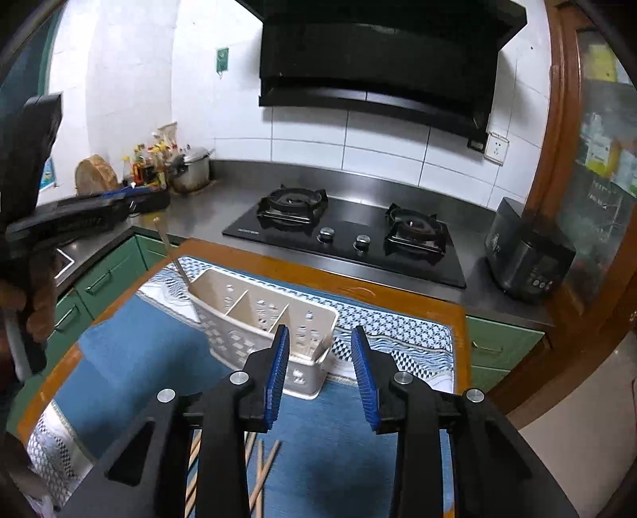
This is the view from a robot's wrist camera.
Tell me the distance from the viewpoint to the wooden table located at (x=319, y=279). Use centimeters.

~56.1 cm

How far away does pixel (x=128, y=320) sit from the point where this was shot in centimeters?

~39.1 cm

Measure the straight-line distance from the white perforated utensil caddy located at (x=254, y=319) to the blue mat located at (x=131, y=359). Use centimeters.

~25.8 cm

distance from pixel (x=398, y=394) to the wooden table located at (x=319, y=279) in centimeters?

~48.9 cm

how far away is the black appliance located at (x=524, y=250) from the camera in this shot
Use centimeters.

~48.8 cm

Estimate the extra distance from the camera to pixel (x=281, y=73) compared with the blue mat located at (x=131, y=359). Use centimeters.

~37.4 cm

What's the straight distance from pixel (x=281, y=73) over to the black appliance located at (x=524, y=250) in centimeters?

~101.0 cm

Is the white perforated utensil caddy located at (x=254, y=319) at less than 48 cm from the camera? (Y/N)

Y

